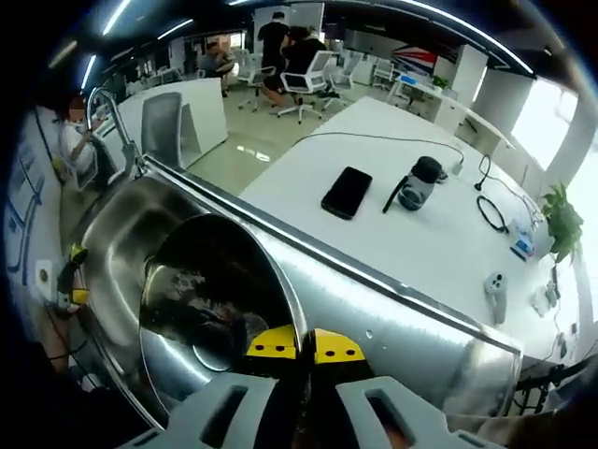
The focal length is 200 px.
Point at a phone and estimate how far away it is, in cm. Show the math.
Pixel: (343, 198)
Endpoints: (333, 185), (361, 200)
Apparent size = √((361 - 333)² + (200 - 185)²) = 32 px
Actual size ≈ 7.3 cm
Depth = focal length × actual size / apparent size = 200 × 7.3 / 32 = 45.6 cm
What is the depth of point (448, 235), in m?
0.412
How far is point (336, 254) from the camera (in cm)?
29.7
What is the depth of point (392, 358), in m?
0.216
